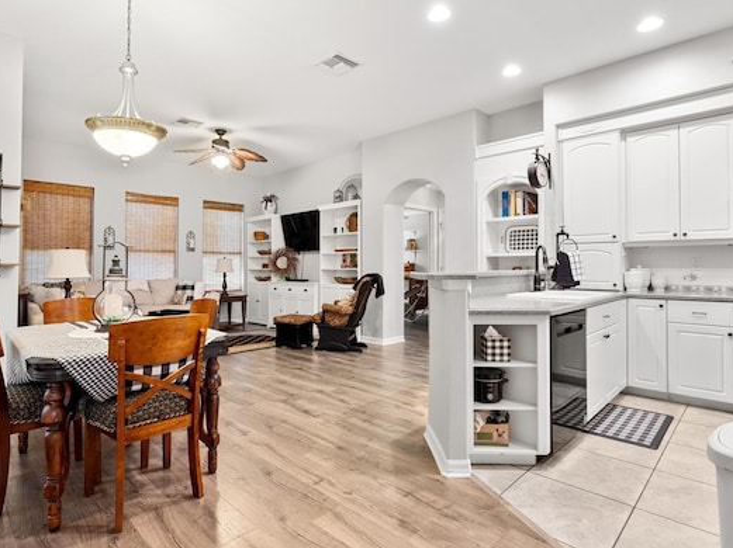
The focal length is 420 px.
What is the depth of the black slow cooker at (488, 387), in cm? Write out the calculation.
Edge pixels: (490, 367), (490, 403)
Actual size ≈ 21.0 cm
Apparent size = 403 - 367 = 36 px
Distance = focal length × actual size / apparent size = 420 × 21.0 / 36 = 245.0 cm
